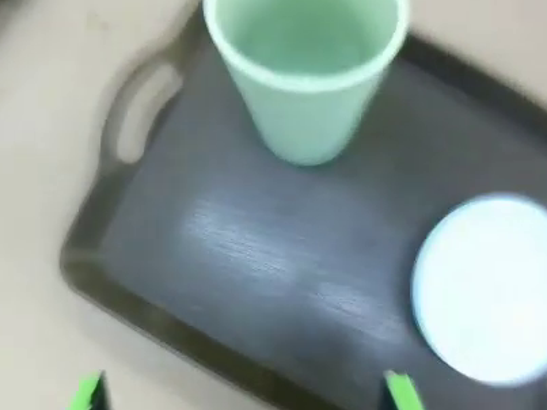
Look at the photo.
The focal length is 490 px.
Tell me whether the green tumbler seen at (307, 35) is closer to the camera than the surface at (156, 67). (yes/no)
Yes

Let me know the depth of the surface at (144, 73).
0.381 m

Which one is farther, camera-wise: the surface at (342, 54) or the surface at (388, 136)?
The surface at (388, 136)

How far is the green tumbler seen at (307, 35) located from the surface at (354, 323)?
0.195 m

